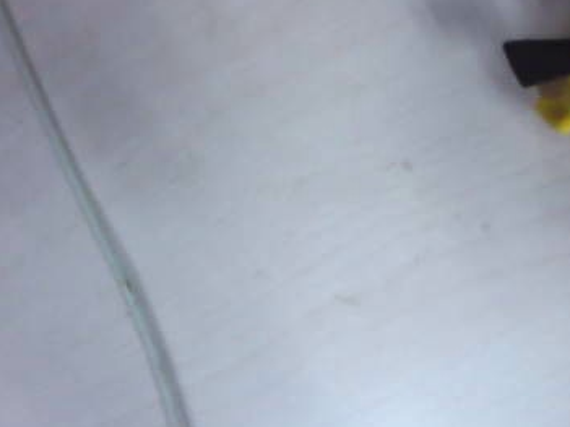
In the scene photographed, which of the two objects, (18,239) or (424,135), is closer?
(424,135)

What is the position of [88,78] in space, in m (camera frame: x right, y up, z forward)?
(-0.051, 0.035, 0.204)

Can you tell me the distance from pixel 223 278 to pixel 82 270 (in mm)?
43

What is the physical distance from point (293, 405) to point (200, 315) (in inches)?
1.52

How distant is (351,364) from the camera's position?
0.211 metres

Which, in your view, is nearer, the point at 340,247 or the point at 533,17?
the point at 533,17

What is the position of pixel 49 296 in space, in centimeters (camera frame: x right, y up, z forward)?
(-7.0, -2.5, 23.0)

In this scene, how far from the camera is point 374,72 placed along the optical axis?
0.183m

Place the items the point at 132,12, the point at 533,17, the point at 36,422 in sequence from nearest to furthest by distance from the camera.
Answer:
the point at 533,17
the point at 132,12
the point at 36,422

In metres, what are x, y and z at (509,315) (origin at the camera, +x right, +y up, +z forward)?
(0.060, -0.028, 0.193)

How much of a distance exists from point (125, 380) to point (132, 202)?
0.194 ft

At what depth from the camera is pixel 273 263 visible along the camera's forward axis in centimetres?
20.7

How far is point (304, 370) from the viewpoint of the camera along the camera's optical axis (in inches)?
8.48

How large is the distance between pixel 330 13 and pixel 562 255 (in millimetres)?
84

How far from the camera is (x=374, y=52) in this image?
0.181 m

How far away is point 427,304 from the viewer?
19.8 cm

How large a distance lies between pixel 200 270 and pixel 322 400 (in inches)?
2.07

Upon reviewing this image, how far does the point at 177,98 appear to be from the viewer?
199mm

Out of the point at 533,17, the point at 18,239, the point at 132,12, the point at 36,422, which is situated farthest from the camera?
the point at 36,422

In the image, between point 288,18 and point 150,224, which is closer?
point 288,18

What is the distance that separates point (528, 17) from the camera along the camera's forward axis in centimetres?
16.9

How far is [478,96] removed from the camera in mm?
178

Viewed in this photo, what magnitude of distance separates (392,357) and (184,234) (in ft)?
0.224
